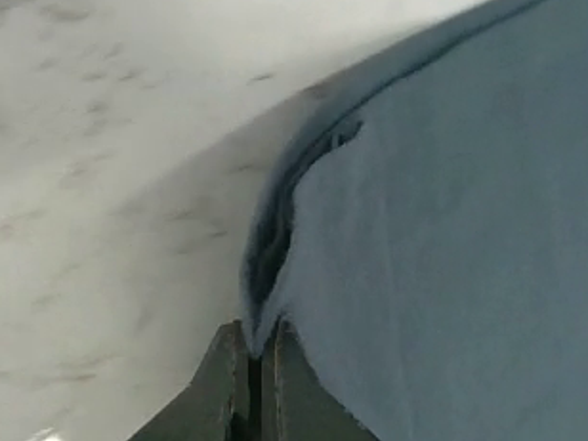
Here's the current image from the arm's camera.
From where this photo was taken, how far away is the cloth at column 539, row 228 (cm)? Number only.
33
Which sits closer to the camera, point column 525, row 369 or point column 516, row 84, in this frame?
point column 516, row 84
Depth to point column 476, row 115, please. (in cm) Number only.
28
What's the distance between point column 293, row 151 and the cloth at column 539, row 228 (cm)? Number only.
14
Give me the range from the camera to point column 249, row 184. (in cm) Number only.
23
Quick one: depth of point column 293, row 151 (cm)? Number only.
24
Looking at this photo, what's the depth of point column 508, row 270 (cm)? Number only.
32
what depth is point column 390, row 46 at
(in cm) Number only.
25
